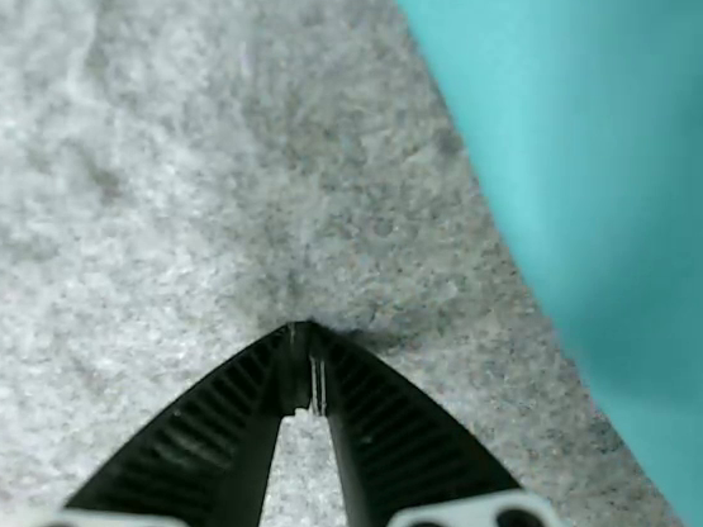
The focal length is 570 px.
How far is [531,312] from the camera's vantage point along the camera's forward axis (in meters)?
0.139

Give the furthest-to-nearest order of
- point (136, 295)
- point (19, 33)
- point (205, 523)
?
point (136, 295) > point (19, 33) > point (205, 523)

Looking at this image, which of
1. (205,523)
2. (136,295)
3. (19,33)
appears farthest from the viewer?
(136,295)

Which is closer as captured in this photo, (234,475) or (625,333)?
(234,475)

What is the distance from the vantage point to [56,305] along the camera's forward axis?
131mm

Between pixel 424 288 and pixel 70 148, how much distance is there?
81 millimetres

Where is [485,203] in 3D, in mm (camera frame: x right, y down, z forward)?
(28, -13, 123)

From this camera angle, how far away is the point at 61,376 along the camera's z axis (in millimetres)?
143

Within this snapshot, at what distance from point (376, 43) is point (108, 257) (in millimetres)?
73

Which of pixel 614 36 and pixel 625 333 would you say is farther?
pixel 625 333

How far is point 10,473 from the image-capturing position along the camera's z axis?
0.516ft

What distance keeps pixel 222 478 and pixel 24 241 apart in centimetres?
7.2

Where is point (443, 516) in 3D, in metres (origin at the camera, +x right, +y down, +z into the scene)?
(0.012, 0.032, 0.076)

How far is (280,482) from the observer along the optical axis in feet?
0.506

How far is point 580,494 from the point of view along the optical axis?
17.4 centimetres

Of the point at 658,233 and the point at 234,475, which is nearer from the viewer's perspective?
the point at 234,475

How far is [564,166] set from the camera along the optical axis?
112 millimetres

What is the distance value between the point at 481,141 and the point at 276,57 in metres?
0.042

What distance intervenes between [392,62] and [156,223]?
5.9cm

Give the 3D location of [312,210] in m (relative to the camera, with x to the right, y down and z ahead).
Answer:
(-0.008, -0.011, 0.122)

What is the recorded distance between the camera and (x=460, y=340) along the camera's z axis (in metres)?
0.143

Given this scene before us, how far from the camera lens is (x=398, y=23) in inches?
4.01
